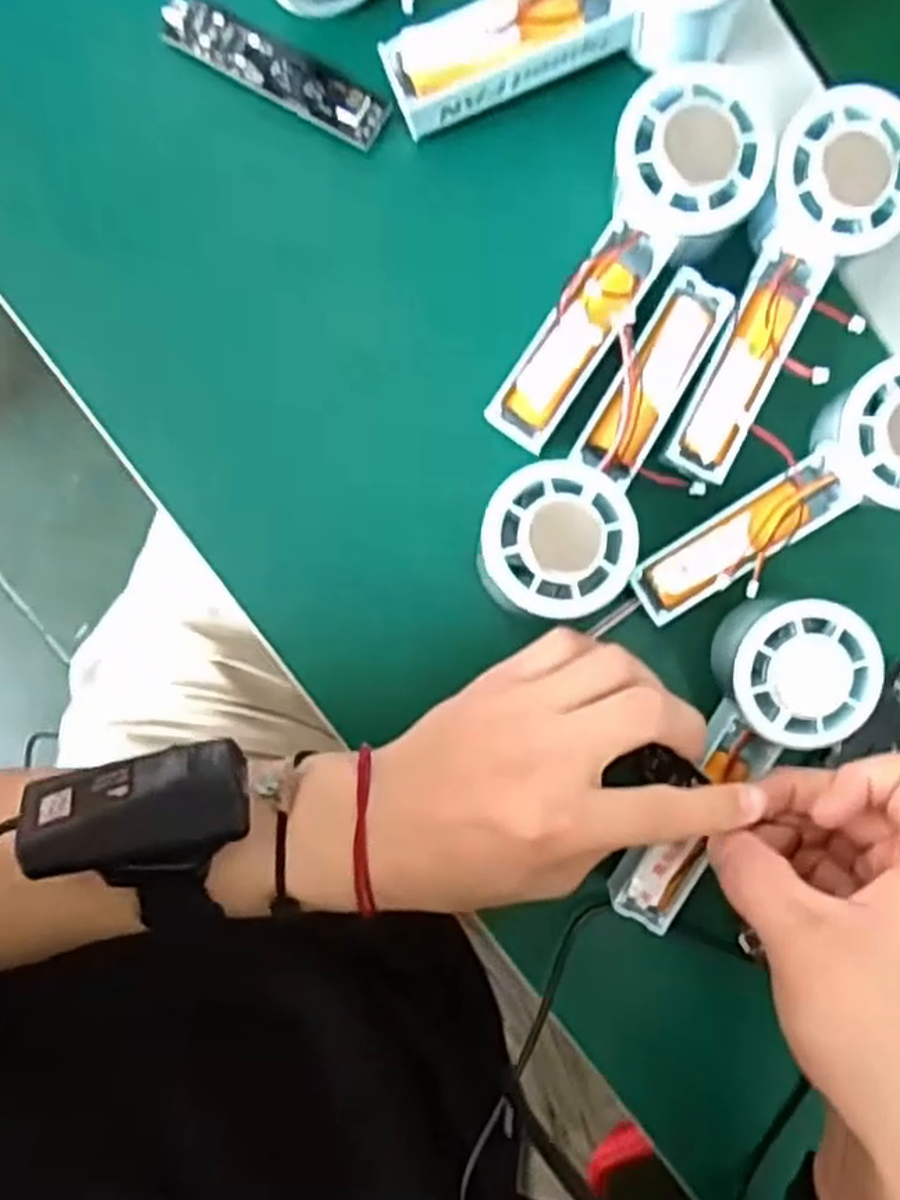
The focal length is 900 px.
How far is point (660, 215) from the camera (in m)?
0.330
